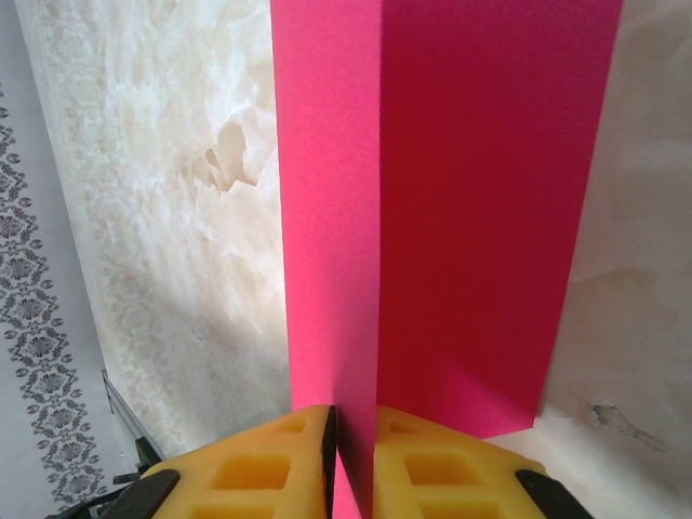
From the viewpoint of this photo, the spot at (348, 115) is 7 cm away.
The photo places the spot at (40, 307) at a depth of 60 cm.
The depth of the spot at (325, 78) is 7 cm.
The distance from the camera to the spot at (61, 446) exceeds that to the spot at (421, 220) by 58 cm.
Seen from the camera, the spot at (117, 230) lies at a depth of 37 cm.
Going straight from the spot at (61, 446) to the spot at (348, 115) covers 79 cm.
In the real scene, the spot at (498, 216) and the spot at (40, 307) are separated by 71 cm, point to point.
